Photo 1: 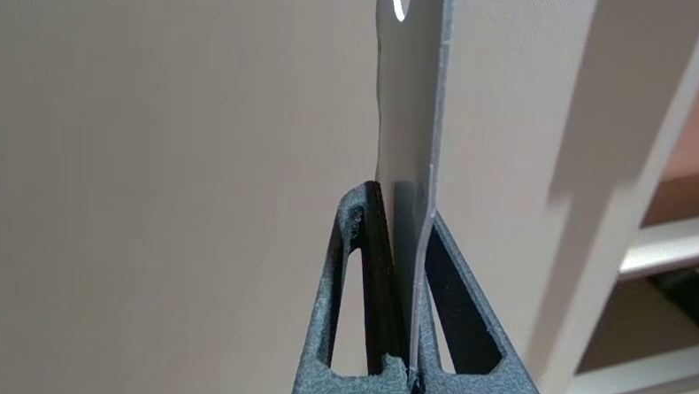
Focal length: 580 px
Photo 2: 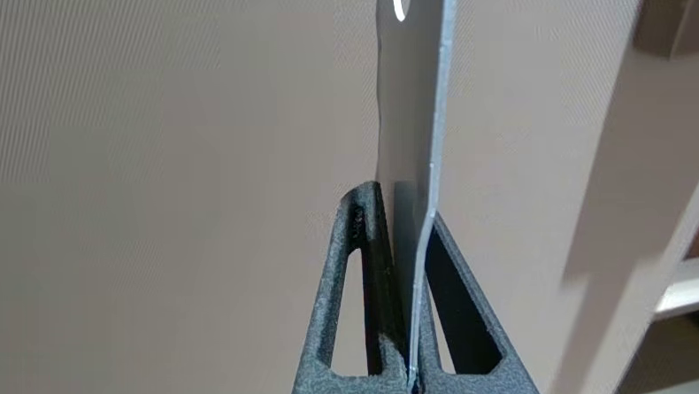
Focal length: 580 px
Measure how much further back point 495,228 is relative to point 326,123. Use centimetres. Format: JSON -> {"value_cm": 8.0}
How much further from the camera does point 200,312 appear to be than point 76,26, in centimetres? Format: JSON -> {"value_cm": 11.1}
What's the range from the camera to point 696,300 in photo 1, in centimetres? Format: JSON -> {"value_cm": 104.7}
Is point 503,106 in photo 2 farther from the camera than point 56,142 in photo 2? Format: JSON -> {"value": true}
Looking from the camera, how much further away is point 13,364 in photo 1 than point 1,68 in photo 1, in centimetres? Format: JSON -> {"value_cm": 12.3}
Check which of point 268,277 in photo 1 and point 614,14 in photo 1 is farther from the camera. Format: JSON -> {"value": "point 268,277 in photo 1"}
